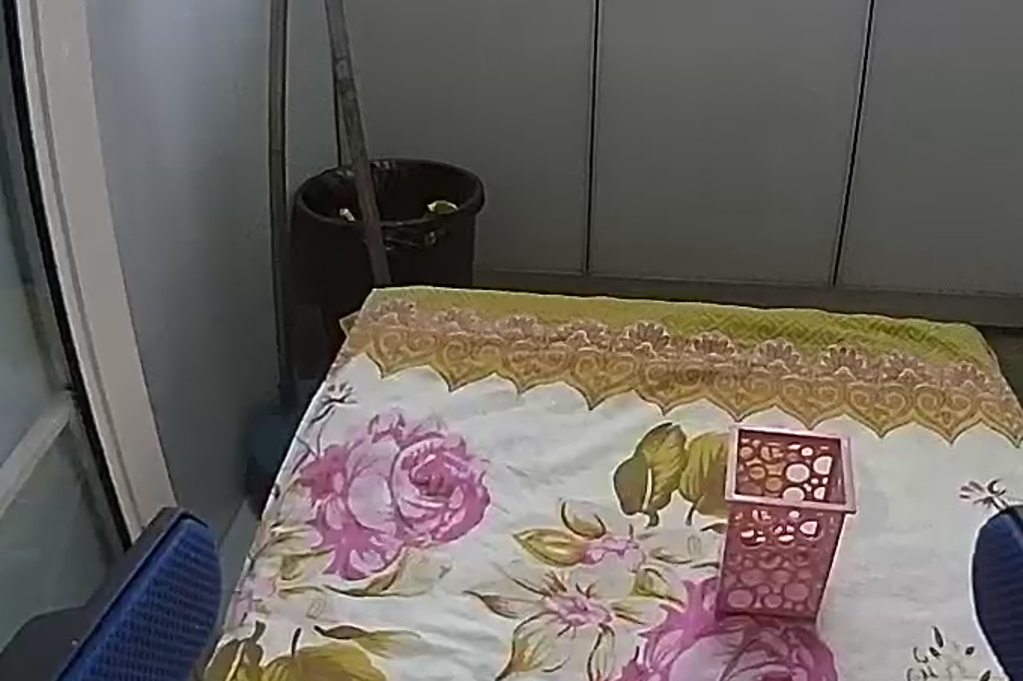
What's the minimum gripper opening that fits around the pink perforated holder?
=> Around 7.1cm
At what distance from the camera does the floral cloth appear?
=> Around 54.0cm
